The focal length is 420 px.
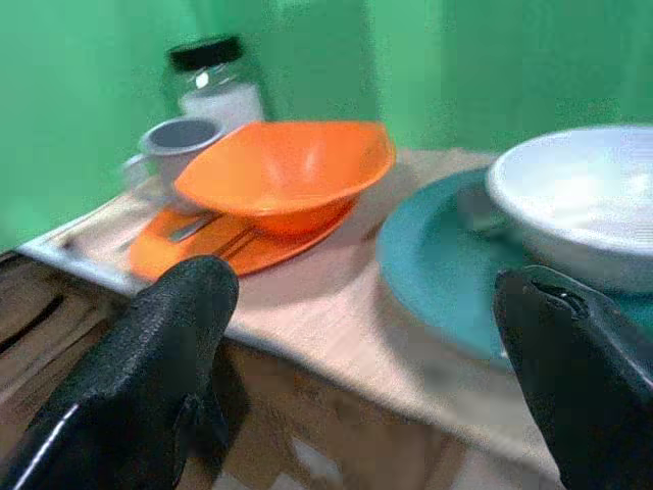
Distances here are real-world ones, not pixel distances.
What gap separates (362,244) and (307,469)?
0.610 metres

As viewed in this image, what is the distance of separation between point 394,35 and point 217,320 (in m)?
0.428

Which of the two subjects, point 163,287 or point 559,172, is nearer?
point 163,287

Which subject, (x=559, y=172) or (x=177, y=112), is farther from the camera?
(x=177, y=112)

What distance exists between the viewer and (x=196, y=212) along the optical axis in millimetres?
416

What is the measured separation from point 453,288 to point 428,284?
16 millimetres

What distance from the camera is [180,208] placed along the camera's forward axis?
0.415 meters

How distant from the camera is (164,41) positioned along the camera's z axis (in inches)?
20.64

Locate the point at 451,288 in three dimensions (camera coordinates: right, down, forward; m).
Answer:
(0.078, 0.027, 0.265)

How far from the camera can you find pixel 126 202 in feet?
1.620

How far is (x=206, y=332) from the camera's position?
0.267 ft

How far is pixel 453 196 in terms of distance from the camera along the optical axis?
0.331 meters

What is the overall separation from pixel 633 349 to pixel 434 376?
173mm

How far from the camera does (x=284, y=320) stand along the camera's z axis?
0.929 feet

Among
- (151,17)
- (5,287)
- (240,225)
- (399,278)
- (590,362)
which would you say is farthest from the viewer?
(5,287)

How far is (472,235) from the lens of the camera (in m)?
0.307

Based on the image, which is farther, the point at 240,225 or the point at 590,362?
the point at 240,225

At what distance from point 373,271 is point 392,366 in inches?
3.44

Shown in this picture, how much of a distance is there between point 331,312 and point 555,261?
0.456ft

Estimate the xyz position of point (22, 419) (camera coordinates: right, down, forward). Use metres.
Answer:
(-0.365, 0.206, 0.490)

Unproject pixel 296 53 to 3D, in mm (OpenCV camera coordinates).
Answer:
(-41, -232, 498)

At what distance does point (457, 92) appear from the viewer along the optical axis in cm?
43.3

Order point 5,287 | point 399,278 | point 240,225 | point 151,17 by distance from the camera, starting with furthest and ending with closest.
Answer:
point 5,287, point 151,17, point 240,225, point 399,278
